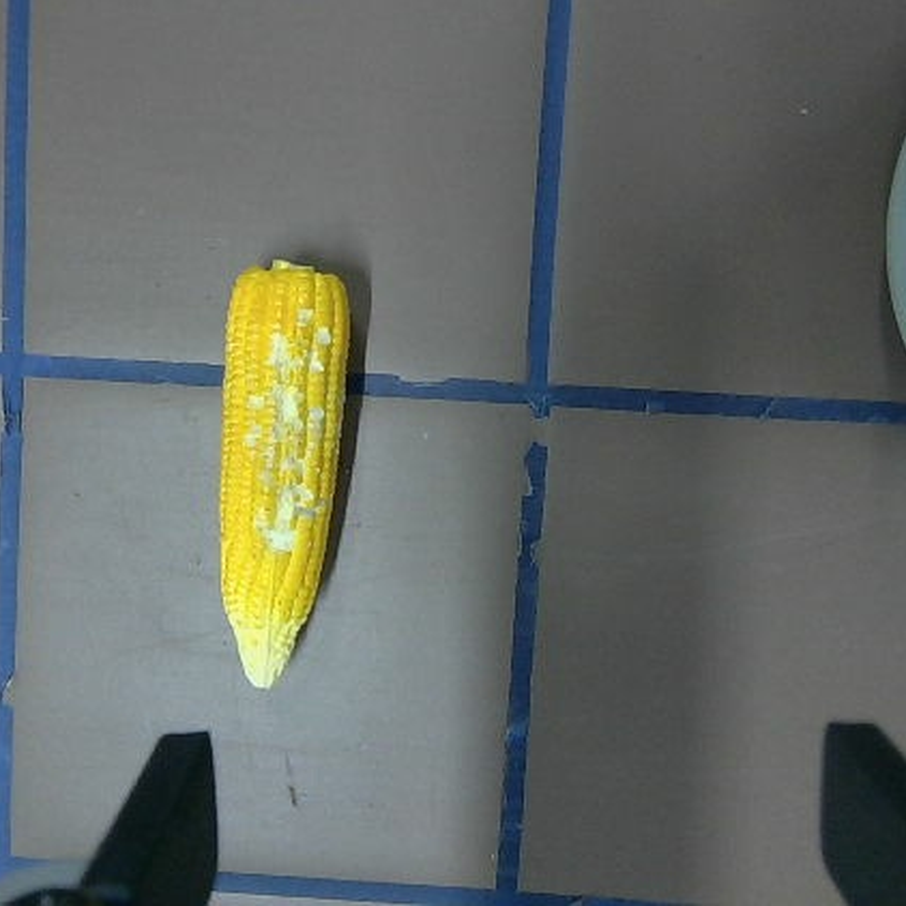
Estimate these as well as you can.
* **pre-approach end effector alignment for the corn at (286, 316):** 3 inches left, then 2 inches up
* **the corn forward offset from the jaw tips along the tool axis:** 10 inches
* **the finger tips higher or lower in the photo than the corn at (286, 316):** lower
